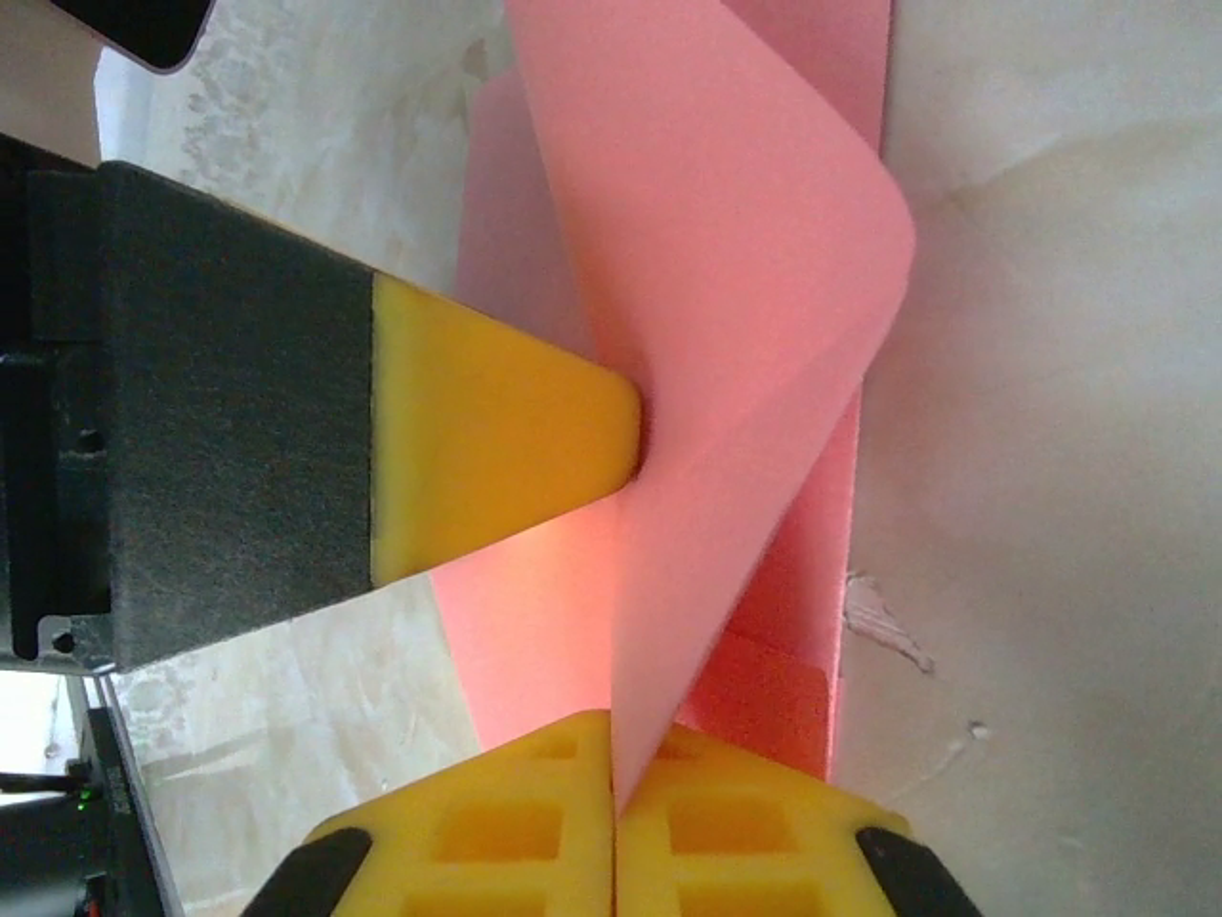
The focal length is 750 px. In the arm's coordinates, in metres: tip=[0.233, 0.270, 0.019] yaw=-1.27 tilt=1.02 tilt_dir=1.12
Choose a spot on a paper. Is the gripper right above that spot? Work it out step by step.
Paper: at (736, 230)
Going straight down, the gripper lands at: (676, 740)
Offset right in the picture ≈ 0.020 m
Offset up in the picture ≈ 0.063 m
Picture right, in the arm's axes = (cos(yaw), sin(yaw)) = (cos(-1.27), sin(-1.27)) = (0.296, -0.955)
Picture up, in the arm's axes = (-sin(yaw), cos(yaw)) = (0.955, 0.296)
Move = offset right × picture right + offset up × picture up = 0.020 × (0.296, -0.955) + 0.063 × (0.955, 0.296) = (0.066, 0.000) m
New position = tip + move = (0.233, 0.270) + (0.066, 0.000) = (0.299, 0.270) m
Length of the move = √(0.066² + 0.000²) = 0.066 m
Lined up (within 0.02 m)? 0.066 ≥ 0.02, so no
